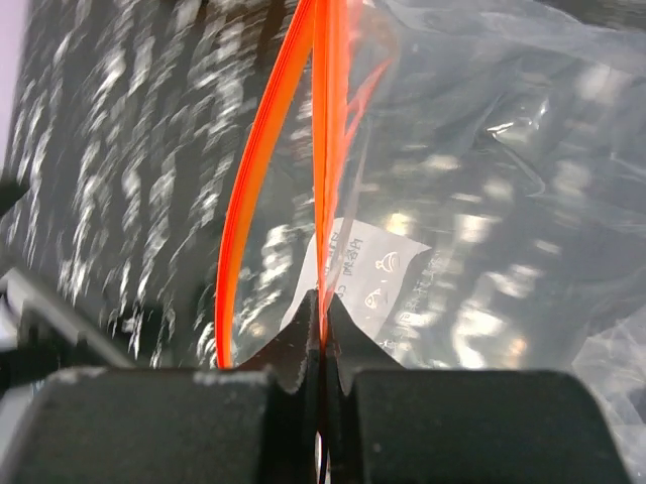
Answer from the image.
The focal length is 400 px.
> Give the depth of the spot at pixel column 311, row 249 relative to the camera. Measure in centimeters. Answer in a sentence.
The z-distance from the camera to the spot at pixel column 311, row 249 is 32.1cm.
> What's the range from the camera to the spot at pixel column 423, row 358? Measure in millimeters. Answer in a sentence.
The distance between the lens and the spot at pixel column 423, row 358 is 275mm.
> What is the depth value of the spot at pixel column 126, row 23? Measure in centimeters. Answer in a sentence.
Seen from the camera, the spot at pixel column 126, row 23 lies at a depth of 44.2cm.
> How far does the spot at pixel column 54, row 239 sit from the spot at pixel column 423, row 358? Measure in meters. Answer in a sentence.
From the spot at pixel column 423, row 358 to the spot at pixel column 54, row 239 it is 0.513m.
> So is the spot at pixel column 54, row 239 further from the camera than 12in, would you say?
Yes.
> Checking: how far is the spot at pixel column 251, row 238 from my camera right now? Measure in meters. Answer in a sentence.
The spot at pixel column 251, row 238 has a depth from the camera of 0.353m.
